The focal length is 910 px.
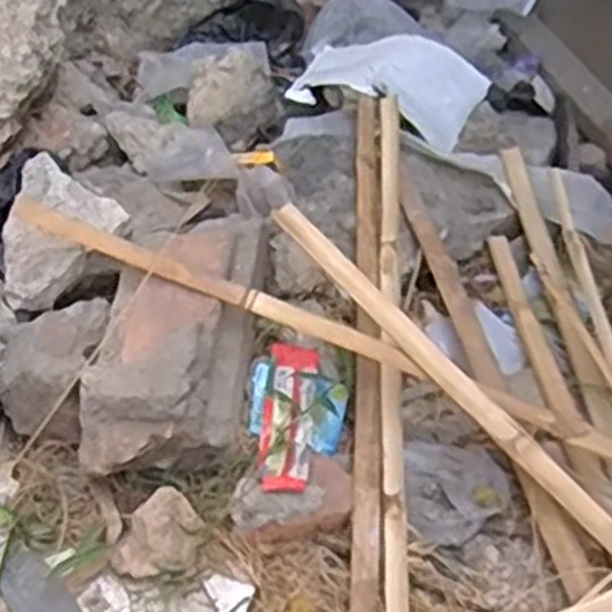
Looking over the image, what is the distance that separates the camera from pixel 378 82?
4.466 ft

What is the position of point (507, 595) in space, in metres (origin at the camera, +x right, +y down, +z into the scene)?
(0.186, 0.276, 0.918)

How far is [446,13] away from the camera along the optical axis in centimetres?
163.1

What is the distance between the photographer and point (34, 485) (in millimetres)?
952

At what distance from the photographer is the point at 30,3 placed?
118.6 cm

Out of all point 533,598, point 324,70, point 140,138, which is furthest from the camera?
point 324,70

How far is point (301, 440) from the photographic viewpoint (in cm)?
99.5

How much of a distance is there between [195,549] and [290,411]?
192 mm

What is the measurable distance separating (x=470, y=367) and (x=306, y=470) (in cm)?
23.2

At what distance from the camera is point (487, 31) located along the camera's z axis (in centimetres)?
157.9

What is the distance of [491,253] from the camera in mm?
1244

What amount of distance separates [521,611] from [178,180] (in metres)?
0.674

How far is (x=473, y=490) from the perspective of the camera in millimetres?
983

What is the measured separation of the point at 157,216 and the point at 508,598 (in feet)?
2.054

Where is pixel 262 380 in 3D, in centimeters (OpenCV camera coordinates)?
(-5.3, 8.6, 105.8)

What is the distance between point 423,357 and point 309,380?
0.134 m

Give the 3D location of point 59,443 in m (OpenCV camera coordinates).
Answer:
(-0.268, 0.150, 0.966)

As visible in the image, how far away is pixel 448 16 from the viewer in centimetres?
163.1

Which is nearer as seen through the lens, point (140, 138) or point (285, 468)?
point (285, 468)

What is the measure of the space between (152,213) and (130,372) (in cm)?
36.5

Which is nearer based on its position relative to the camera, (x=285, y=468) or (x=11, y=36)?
(x=285, y=468)

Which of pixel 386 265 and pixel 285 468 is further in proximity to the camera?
pixel 386 265

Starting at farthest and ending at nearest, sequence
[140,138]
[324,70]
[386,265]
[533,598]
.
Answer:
[324,70] > [140,138] > [386,265] > [533,598]
